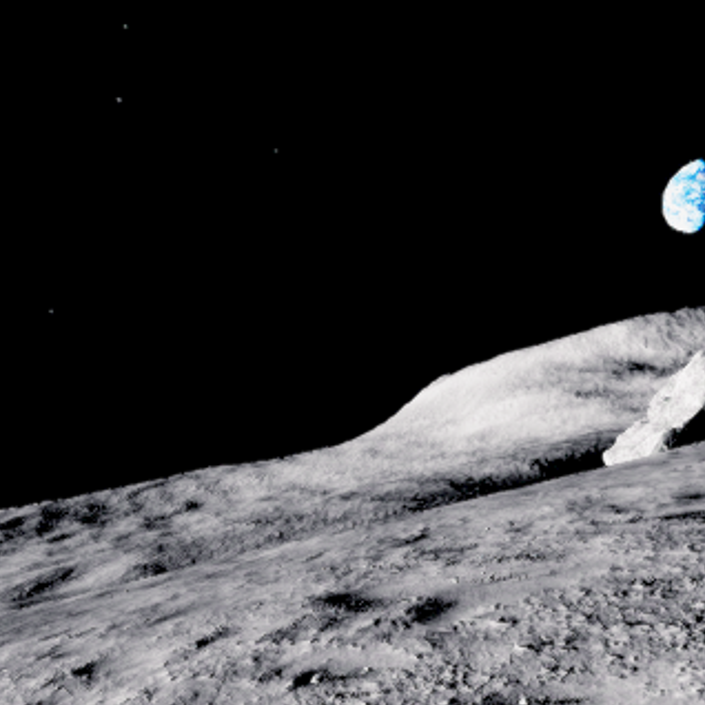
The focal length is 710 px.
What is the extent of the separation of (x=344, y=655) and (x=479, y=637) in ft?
2.59

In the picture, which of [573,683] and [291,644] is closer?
[573,683]

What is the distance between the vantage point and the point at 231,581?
1030 centimetres

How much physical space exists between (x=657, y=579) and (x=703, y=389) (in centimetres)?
3533

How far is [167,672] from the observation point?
14.6 ft

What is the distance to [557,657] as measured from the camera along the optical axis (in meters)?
2.96

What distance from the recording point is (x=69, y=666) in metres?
5.64

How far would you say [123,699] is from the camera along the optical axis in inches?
157

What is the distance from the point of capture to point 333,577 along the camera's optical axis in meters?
7.81

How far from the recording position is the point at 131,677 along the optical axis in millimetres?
4564

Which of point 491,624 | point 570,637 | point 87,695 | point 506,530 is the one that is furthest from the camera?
point 506,530

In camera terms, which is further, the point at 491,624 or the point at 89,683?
the point at 89,683

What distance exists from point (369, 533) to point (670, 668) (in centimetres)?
1182

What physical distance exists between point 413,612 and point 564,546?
199 centimetres

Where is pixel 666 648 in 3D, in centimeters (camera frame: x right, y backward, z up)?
(127, -279, -123)

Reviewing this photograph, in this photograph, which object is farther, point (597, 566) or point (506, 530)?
point (506, 530)

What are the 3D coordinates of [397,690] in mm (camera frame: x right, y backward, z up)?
(200, -2964, -1512)

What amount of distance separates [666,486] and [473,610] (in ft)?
18.7

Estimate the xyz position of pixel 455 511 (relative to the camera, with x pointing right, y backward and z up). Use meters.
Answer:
(2.06, -14.04, -3.32)

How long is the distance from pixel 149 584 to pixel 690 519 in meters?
12.1

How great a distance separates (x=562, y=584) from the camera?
14.5 ft

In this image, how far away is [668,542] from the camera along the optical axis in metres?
5.06

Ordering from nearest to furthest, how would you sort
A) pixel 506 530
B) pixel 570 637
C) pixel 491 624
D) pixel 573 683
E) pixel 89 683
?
pixel 573 683 → pixel 570 637 → pixel 491 624 → pixel 89 683 → pixel 506 530
